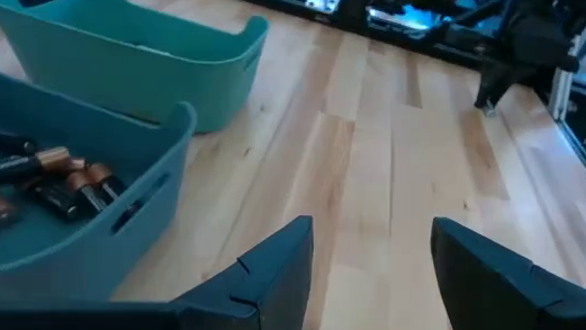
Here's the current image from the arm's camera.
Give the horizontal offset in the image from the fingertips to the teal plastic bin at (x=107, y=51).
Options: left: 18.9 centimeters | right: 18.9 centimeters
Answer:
left: 18.9 centimeters
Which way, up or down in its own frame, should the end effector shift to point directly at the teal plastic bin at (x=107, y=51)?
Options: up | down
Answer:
up
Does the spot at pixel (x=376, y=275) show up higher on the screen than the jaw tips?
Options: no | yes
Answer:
no
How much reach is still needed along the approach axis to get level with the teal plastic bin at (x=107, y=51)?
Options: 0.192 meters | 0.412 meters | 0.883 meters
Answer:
0.192 meters
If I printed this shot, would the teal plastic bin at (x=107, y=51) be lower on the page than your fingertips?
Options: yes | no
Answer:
no
